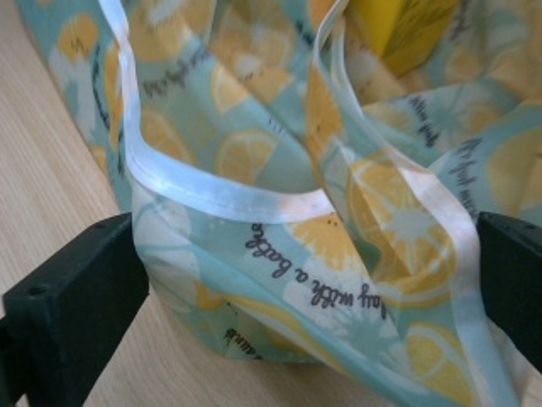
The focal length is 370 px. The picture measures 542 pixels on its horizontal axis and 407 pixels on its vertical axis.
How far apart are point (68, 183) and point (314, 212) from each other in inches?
4.56

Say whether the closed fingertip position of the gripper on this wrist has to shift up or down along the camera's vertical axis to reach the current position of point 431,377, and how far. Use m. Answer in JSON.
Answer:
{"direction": "down", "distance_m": 0.033}

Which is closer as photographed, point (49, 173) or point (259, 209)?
point (259, 209)

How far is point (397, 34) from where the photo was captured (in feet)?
0.486

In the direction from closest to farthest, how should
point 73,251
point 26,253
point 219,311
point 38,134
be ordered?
point 73,251 < point 219,311 < point 26,253 < point 38,134

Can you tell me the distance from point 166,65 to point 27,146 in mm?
87

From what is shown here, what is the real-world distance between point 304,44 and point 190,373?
13.5 cm

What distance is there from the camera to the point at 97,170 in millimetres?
161

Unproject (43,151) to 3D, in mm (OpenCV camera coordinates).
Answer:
(-101, -23, 164)

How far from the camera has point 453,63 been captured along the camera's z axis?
17.8 cm

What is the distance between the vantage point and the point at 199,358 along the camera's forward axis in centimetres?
13.0

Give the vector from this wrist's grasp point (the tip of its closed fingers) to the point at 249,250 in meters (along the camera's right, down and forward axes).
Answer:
(-0.015, 0.005, -0.023)

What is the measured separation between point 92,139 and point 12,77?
63mm

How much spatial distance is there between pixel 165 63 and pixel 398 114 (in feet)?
0.313

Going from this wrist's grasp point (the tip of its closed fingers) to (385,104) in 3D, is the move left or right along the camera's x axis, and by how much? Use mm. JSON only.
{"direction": "right", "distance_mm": 38}

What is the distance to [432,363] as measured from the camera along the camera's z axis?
0.271 feet

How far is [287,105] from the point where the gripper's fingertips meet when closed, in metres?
0.056

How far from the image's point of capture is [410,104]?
155 mm

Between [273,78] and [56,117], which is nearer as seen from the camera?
[273,78]

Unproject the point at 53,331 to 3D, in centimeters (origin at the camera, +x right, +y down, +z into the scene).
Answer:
(-3.6, 2.1, 6.1)

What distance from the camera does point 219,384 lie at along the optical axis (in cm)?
12.7

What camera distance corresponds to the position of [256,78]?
0.152 metres

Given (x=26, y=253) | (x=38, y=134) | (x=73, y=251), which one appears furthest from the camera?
(x=38, y=134)

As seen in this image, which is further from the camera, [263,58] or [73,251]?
[263,58]

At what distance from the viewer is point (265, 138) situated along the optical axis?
111 mm

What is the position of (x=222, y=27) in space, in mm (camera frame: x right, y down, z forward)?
(-20, -75, 156)

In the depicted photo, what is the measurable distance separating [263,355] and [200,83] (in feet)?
0.294
